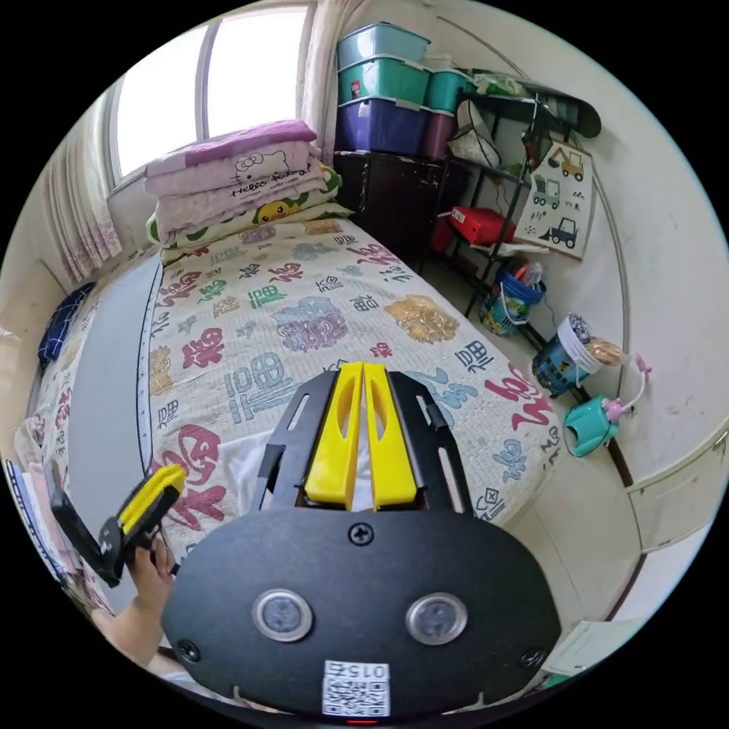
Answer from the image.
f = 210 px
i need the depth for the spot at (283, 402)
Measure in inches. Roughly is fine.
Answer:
Approx. 23 inches.
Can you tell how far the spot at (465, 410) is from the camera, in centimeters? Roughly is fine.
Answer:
Approx. 59 centimeters.
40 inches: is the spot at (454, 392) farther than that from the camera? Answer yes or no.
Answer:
No.
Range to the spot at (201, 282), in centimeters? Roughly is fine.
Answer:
Approx. 88 centimeters.
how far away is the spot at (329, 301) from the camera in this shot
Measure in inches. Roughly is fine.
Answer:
Approx. 32 inches.
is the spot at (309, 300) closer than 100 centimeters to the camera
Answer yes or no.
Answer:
Yes.
